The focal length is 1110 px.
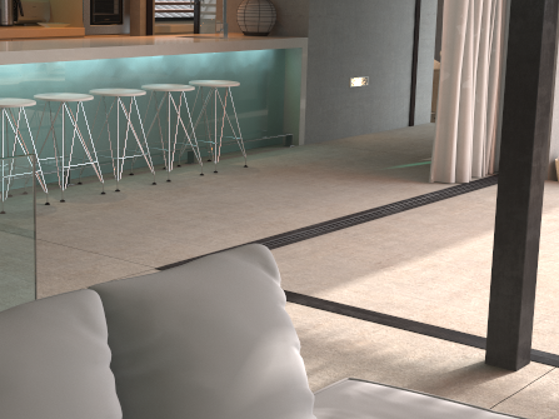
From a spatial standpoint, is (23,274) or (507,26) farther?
(507,26)

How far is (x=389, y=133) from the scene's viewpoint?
1025 cm

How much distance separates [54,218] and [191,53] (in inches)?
87.8

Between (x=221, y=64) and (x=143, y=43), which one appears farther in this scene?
(x=221, y=64)

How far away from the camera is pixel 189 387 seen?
186cm

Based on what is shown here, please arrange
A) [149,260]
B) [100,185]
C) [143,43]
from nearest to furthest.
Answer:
[149,260] → [100,185] → [143,43]

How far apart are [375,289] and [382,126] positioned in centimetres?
540

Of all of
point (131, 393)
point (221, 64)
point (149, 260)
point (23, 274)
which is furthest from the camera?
point (221, 64)

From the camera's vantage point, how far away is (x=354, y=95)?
32.5 ft

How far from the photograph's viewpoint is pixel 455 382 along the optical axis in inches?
154

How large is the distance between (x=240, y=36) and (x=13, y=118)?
2905mm

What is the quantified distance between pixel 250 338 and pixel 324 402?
73 cm

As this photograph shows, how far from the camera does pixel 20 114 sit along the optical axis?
23.0 ft

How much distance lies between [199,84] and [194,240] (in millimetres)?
2276

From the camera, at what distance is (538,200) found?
3.98 meters

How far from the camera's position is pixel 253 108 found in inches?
355

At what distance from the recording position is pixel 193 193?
7.13 metres

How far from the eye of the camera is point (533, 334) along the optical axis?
455 centimetres

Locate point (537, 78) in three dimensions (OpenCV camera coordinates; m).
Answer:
(0.88, -0.45, 3.83)

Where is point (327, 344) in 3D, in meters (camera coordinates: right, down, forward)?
(0.18, 0.52, 4.26)

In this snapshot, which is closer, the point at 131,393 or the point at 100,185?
the point at 131,393

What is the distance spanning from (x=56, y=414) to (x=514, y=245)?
2644 millimetres

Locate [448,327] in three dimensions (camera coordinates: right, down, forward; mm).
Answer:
(693, 484, 4603)
